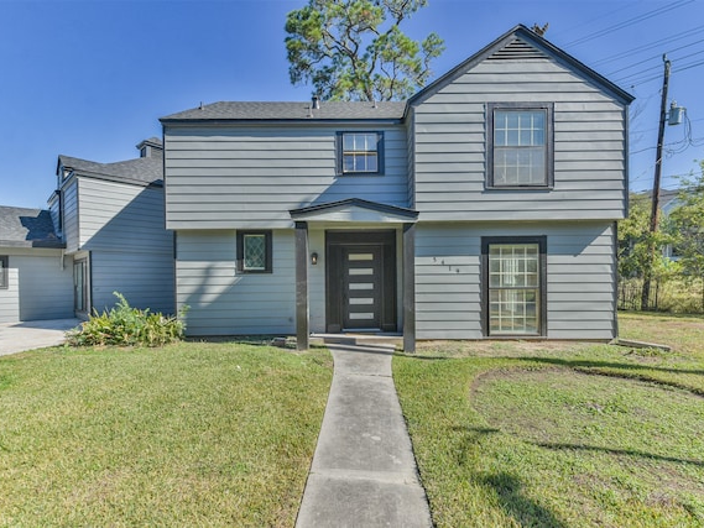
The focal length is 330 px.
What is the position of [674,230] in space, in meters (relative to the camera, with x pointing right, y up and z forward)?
(11.92, 1.23, 12.01)

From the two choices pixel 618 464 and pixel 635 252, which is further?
pixel 635 252

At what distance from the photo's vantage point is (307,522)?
6.84 ft

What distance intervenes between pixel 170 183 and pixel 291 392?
5945mm

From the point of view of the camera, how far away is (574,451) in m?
2.83

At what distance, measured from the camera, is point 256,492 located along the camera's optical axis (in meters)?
2.34

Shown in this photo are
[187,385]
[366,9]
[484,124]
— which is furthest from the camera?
[366,9]

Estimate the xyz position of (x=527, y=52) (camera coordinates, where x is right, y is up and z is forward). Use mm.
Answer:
(3600, 4319, 6735)

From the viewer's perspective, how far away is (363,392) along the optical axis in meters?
4.34

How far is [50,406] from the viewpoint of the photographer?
12.6 ft

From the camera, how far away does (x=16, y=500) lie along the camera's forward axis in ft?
7.55

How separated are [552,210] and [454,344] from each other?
3.37 metres

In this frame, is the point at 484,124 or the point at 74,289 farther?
the point at 74,289

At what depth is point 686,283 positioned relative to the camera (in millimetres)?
11365

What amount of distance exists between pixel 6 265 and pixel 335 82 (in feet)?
48.9

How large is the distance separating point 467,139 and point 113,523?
733 centimetres

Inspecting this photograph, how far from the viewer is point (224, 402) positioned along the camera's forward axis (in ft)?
12.8

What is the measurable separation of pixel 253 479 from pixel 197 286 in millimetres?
6251

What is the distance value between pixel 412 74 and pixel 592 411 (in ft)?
56.2

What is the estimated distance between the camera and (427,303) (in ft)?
23.0

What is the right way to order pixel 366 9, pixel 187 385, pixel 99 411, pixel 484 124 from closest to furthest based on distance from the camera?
pixel 99 411
pixel 187 385
pixel 484 124
pixel 366 9

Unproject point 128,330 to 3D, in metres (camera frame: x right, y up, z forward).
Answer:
(-4.66, -1.40, 7.10)

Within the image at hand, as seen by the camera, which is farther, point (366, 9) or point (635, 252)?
point (366, 9)
